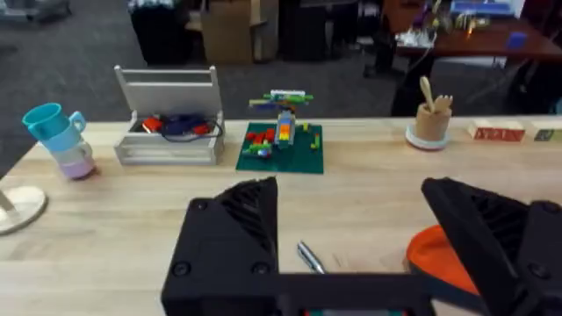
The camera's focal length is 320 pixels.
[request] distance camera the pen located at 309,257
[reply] About 43.3 centimetres from the camera.
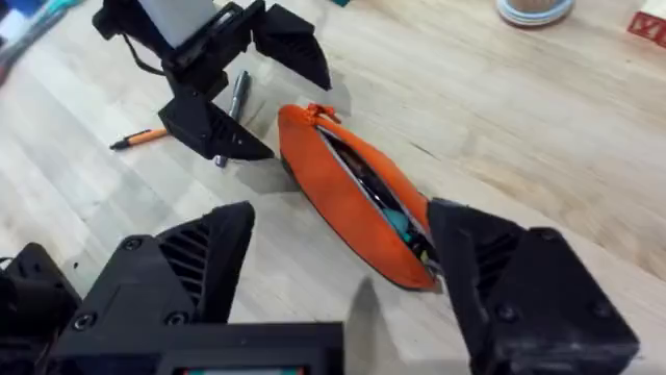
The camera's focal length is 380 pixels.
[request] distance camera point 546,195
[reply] About 36.5 centimetres from the camera.
